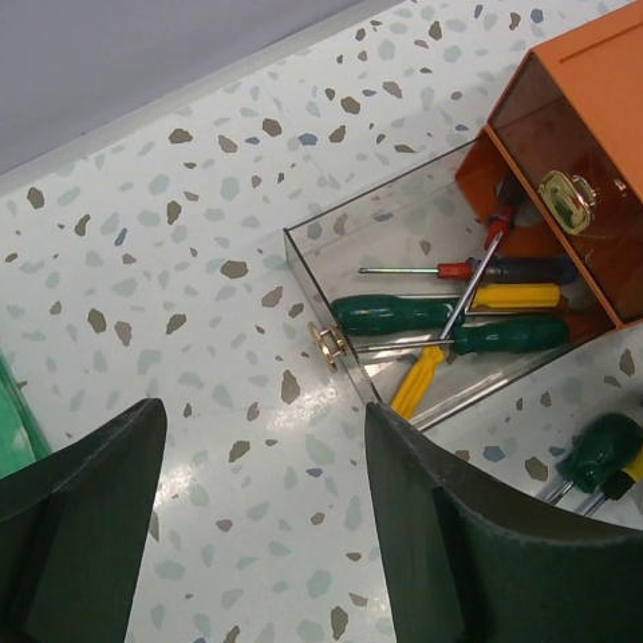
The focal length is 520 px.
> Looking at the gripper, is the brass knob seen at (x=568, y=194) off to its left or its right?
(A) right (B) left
A
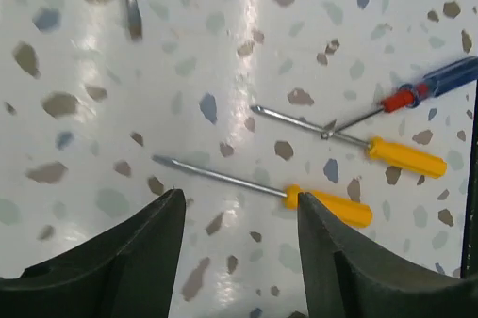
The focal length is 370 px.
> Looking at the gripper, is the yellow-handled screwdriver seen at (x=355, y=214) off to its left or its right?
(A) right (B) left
A
